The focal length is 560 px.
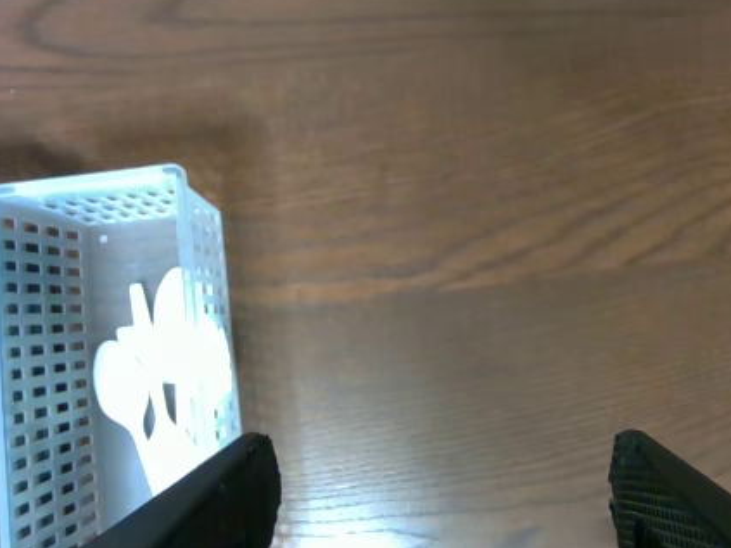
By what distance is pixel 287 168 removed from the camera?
17.27 inches

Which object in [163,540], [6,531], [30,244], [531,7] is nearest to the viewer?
[163,540]

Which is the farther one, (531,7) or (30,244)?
(531,7)

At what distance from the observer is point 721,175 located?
0.399 metres

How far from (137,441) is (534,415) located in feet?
0.944

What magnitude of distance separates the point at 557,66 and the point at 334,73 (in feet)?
0.570

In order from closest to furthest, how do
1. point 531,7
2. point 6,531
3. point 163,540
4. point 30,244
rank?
point 163,540 → point 6,531 → point 30,244 → point 531,7

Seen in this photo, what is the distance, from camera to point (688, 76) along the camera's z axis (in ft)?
1.337

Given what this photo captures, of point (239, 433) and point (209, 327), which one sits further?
point (239, 433)

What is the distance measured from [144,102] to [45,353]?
0.199 m

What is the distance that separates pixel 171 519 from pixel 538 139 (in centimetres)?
40.6

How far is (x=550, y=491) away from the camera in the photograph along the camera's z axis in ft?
1.301

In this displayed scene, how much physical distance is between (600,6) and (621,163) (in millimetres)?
128

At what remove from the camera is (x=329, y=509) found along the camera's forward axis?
41.5cm

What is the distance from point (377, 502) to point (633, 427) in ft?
0.643

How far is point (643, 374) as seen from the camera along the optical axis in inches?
15.54

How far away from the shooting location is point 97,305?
1.452ft

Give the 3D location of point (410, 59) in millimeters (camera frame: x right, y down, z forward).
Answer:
(36, -167, 434)

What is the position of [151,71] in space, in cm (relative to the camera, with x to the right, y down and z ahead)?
(-16.5, -15.8, 45.7)

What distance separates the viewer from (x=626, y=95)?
412 mm

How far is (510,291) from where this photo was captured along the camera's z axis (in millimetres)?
411

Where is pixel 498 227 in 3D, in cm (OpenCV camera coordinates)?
(10.1, -3.5, 41.6)

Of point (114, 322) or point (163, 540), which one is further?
point (114, 322)
